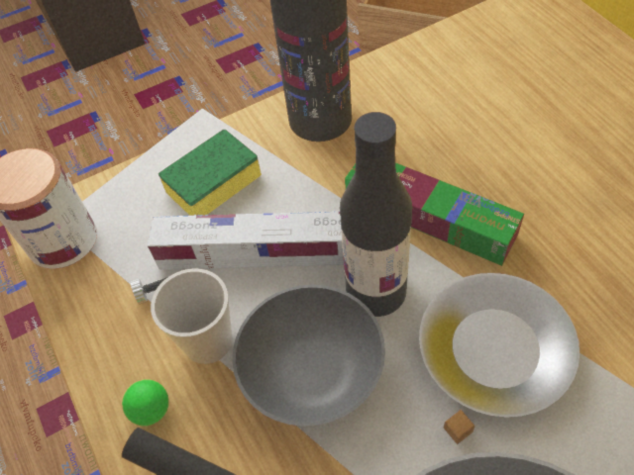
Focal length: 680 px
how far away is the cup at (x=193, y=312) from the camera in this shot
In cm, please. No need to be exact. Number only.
65
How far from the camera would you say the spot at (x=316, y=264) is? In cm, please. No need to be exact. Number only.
69
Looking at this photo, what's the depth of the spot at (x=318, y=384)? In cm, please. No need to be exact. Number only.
62
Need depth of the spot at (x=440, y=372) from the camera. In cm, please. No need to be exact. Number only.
60
